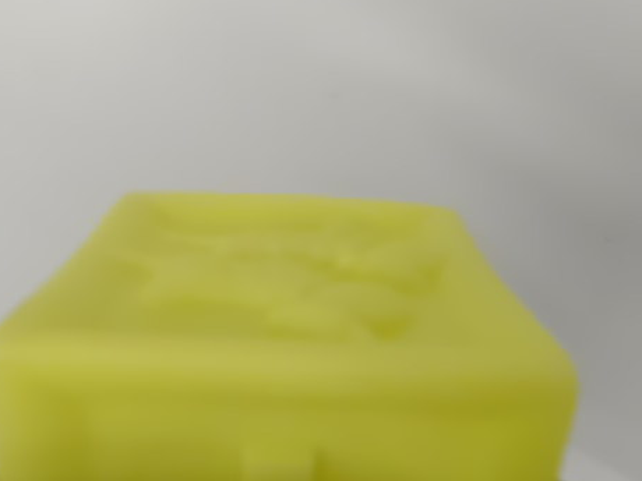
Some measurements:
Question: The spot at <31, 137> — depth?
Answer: 12.4 in

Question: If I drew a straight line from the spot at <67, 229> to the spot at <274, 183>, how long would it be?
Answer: 3.9 in

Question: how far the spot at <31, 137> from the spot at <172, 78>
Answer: 2.8 in

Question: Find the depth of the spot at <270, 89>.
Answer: 12.3 in

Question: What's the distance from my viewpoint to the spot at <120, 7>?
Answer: 11.8 in

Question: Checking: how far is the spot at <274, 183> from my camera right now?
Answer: 12.8 in

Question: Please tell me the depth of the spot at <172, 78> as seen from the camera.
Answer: 12.2 in

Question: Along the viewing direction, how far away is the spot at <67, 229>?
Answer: 12.9 in

